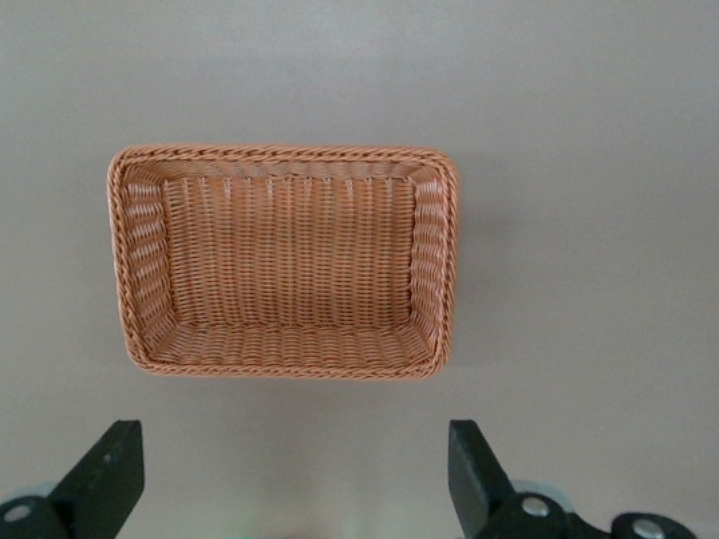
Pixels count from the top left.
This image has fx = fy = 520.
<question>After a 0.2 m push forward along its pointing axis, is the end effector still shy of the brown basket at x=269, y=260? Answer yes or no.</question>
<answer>yes</answer>
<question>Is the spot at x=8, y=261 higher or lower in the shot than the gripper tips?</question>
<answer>higher</answer>
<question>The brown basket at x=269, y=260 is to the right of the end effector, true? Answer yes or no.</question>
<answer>no</answer>
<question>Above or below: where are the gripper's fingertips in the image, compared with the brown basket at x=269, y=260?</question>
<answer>below</answer>
